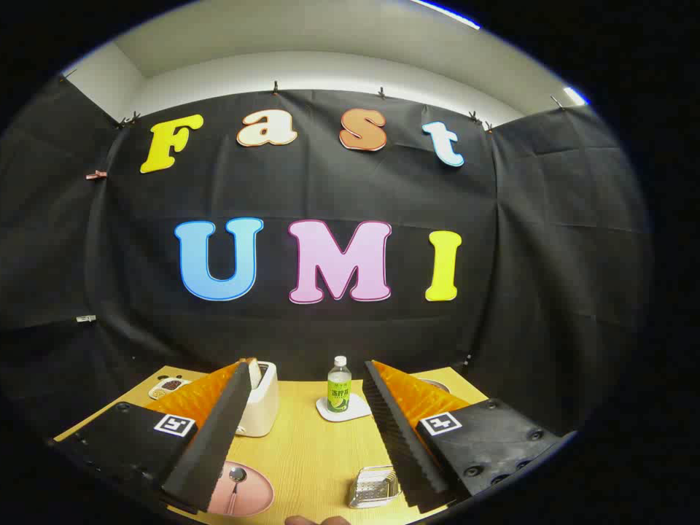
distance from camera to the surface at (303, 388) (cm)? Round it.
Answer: 69 cm.
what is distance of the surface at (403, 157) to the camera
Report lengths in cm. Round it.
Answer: 90 cm.
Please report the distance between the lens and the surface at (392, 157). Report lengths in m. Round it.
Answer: 0.89 m.
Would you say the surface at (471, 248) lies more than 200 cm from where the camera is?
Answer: No.
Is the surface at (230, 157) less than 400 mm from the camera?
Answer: No.
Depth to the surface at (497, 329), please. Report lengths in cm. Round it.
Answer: 93 cm.
